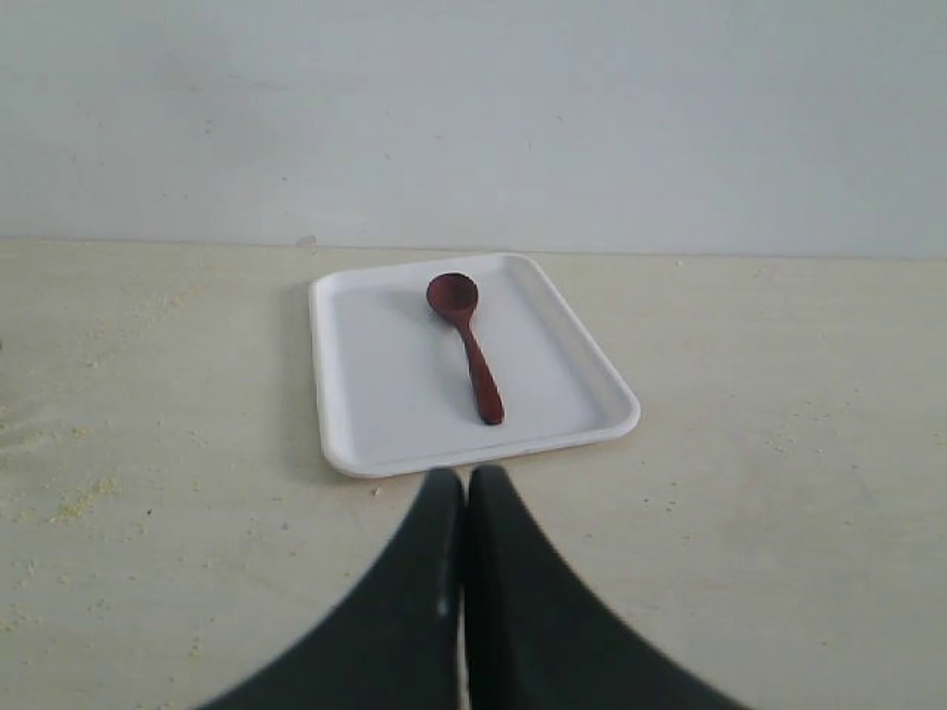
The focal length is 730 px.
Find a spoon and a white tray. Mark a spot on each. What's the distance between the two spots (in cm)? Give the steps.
Spoon: at (452, 295), depth ≈ 57.5 cm
White tray: at (392, 380), depth ≈ 49.9 cm
Gap across the image ≈ 7.3 cm
Depth gap = 57.5 - 49.9 = 7.6 cm
Total distance = √(gap across the image² + depth gap²) = √(7.3² + 7.6²) = 10.5 cm
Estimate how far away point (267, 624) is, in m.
0.335
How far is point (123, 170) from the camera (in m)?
0.663
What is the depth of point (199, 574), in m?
0.360
